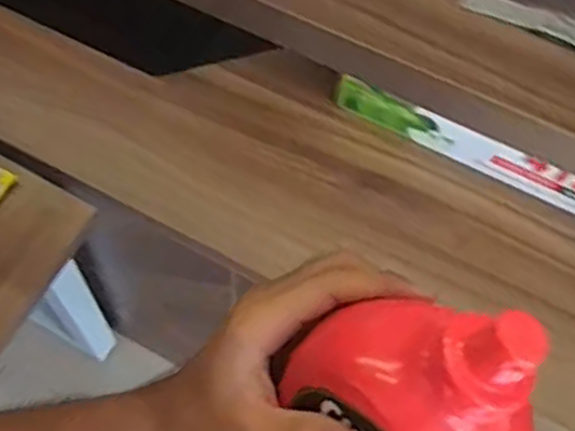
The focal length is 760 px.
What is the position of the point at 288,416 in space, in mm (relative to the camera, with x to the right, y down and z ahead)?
(0, 86, 328)

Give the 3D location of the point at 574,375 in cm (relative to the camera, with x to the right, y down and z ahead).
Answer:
(30.3, 16.9, 83.4)

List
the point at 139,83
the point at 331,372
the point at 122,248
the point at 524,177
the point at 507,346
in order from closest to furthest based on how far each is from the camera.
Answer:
the point at 507,346 → the point at 331,372 → the point at 524,177 → the point at 139,83 → the point at 122,248

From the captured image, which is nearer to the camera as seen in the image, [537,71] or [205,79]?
[537,71]

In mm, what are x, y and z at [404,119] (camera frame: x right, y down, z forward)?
(129, -107, 854)

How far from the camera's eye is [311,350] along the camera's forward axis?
13.24 inches

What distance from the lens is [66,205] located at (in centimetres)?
81.3

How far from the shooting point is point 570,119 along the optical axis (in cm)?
43.9

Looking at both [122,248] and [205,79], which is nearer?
[205,79]

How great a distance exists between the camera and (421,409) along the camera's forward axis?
11.75 inches

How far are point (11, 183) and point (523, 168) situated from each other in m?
0.553

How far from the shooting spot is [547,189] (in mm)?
863

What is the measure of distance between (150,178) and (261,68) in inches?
7.78

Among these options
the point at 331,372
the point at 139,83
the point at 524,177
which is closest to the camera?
the point at 331,372

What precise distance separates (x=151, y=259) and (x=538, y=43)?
2.494 ft

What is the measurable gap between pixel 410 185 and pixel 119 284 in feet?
1.556

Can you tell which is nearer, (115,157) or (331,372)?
(331,372)

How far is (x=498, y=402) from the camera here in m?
0.282

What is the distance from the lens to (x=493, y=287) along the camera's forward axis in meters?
0.841

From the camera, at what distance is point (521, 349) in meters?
0.270

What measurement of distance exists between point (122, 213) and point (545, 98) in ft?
2.297

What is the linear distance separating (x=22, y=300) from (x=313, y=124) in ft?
1.272

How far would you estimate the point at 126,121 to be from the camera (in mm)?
943
